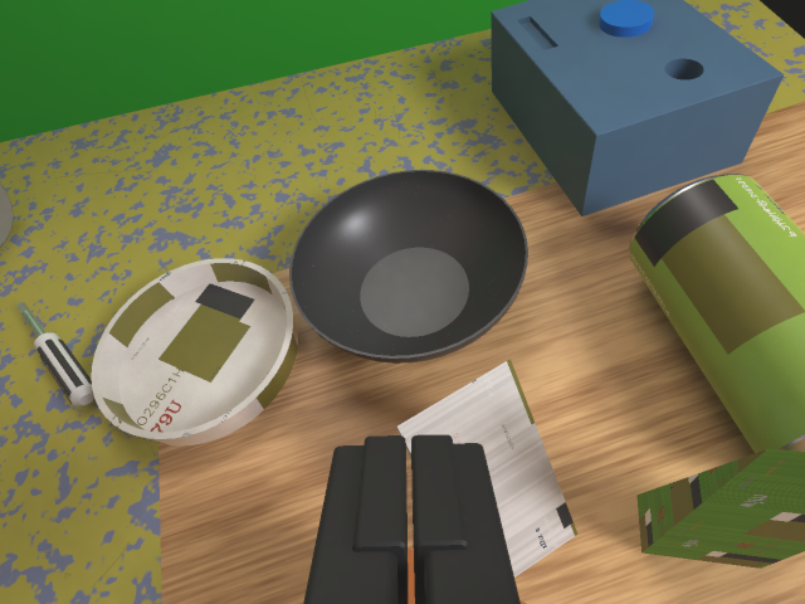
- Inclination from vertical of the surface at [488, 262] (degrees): 53 degrees
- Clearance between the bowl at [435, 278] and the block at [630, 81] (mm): 51 mm
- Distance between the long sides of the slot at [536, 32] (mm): 10 mm
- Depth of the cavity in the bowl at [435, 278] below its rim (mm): 34 mm
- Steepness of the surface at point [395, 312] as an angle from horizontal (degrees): 0 degrees
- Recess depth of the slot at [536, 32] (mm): 4 mm
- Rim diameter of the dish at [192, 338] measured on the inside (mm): 106 mm
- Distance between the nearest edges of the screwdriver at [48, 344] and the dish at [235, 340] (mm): 6 mm
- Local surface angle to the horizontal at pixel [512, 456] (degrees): 57 degrees
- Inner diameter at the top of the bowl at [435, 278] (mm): 123 mm
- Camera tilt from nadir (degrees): 36 degrees
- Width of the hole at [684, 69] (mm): 20 mm
